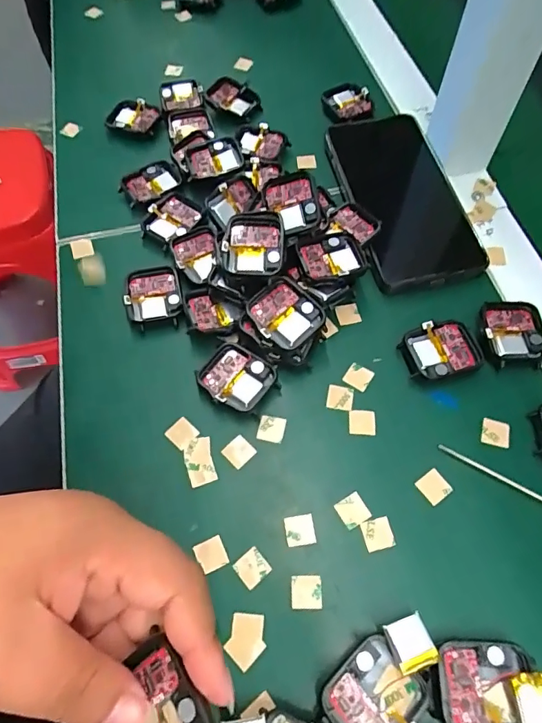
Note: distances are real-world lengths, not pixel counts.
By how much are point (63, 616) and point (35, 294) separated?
117.9 cm

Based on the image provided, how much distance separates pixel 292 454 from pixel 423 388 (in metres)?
0.093

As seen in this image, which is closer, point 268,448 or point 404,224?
point 268,448

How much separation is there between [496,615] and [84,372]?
0.907 ft

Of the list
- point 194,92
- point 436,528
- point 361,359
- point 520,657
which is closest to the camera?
point 520,657

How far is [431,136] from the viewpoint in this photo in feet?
1.214

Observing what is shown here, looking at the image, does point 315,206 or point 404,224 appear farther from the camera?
point 404,224

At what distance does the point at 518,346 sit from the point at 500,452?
0.070 metres

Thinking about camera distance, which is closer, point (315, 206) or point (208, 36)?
point (315, 206)

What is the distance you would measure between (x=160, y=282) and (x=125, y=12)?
436 millimetres

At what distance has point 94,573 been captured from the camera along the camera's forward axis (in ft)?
0.551

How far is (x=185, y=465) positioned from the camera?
0.897ft

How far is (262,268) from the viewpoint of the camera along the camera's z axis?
11.52 inches

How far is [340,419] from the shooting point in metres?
0.284

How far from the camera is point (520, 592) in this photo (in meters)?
0.238

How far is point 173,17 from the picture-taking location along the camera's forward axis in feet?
1.699

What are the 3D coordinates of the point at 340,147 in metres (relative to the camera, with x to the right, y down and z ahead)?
(0.060, -0.182, 0.400)

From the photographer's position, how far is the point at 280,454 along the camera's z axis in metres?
0.276

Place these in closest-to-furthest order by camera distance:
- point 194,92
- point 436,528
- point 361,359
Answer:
point 436,528, point 361,359, point 194,92

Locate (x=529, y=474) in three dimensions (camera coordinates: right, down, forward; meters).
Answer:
(0.145, 0.064, 0.264)

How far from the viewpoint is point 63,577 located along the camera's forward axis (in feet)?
0.544

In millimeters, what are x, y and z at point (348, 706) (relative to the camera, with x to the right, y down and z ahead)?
(35, 155, 212)

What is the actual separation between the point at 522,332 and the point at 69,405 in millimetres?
293
